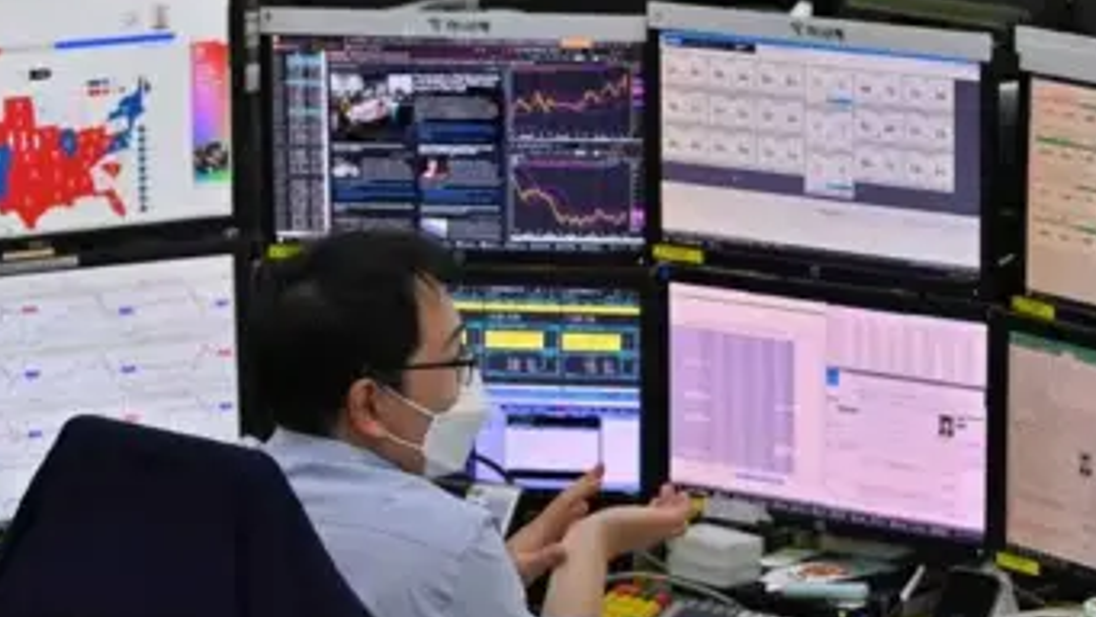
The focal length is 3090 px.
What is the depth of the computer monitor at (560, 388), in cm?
401.2
